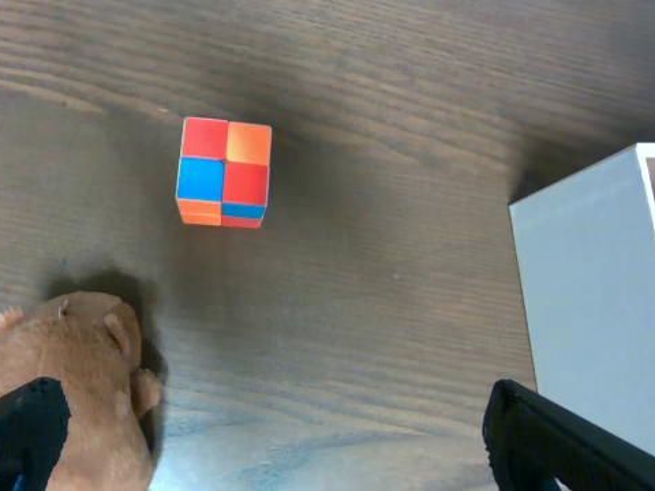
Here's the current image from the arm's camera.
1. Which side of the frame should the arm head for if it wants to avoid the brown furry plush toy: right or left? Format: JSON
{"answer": "right"}
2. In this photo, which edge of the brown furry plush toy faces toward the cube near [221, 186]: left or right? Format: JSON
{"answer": "right"}
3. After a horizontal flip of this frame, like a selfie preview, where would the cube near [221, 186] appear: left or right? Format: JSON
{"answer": "right"}
